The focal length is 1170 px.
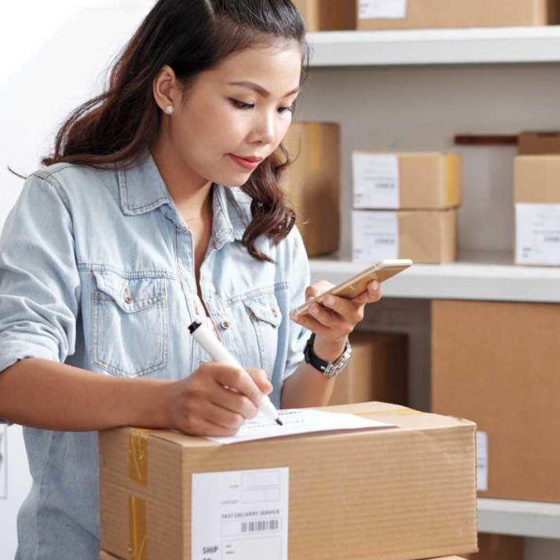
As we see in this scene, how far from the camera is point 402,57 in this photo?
2234mm

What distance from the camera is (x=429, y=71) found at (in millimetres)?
2651

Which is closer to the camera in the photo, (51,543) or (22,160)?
(51,543)

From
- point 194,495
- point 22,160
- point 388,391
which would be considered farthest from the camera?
point 388,391

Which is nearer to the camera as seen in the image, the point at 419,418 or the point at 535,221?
the point at 419,418

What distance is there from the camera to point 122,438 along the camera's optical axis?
973 mm

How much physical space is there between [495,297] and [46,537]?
121 cm

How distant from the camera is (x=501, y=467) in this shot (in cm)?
222

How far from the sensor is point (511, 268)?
88.7 inches

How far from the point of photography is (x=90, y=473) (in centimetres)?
119

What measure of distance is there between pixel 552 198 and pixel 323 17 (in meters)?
0.60

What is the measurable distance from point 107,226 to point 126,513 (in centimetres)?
36

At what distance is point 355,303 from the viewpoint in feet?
3.93

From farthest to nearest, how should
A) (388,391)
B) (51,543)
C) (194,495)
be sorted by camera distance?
(388,391) > (51,543) > (194,495)

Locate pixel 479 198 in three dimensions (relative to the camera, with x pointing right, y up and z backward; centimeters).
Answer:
(45, 18, -263)

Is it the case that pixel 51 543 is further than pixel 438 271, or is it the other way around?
pixel 438 271

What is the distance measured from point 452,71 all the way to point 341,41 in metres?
0.44

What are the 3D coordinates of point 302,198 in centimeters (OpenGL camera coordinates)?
(4, 16, -234)

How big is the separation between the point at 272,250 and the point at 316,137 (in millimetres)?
1047

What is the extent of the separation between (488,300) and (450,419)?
4.04ft

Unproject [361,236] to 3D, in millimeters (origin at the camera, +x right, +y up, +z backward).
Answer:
(160, 86, -2303)

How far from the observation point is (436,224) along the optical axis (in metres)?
2.25

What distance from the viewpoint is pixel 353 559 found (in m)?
0.94
